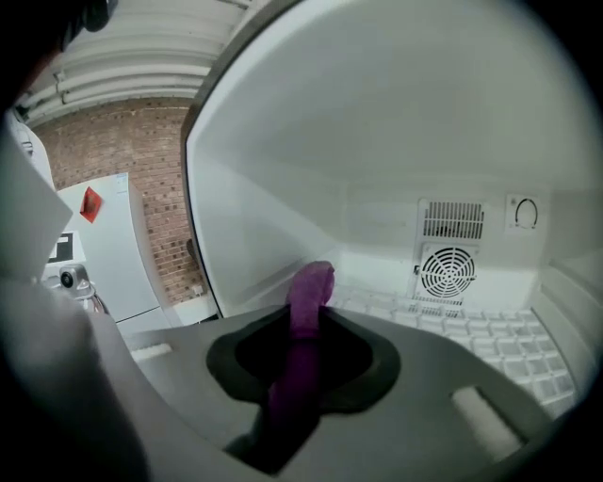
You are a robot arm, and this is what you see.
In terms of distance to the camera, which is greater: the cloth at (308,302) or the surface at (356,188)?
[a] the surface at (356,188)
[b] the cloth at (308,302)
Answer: a
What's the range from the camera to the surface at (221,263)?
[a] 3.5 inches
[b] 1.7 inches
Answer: a
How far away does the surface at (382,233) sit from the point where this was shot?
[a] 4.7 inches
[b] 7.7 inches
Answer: b
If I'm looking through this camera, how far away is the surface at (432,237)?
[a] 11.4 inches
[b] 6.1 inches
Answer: b
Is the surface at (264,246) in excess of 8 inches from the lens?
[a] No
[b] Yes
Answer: a
